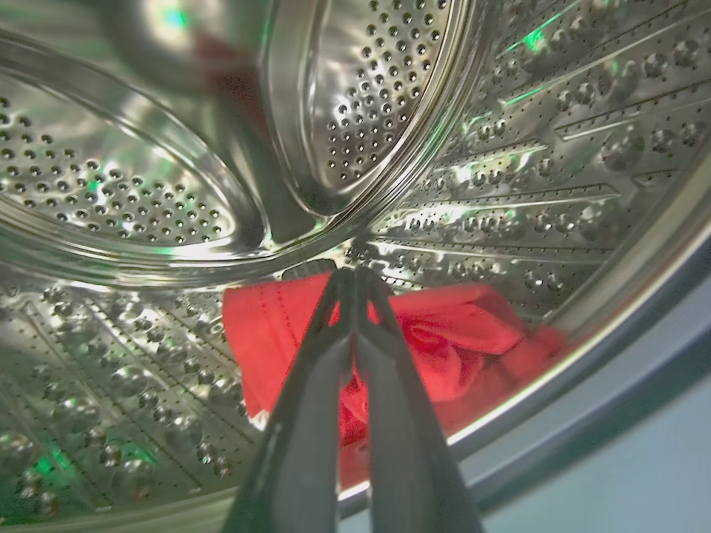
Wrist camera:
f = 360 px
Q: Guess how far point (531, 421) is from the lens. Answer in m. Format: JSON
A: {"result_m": 0.172}
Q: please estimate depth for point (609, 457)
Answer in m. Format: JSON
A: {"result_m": 0.146}
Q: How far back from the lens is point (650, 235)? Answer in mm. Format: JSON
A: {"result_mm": 165}
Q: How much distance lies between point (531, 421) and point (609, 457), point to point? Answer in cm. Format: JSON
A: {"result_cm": 3.3}
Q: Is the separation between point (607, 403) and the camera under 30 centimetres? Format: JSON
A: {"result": true}
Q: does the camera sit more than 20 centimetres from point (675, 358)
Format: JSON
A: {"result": false}
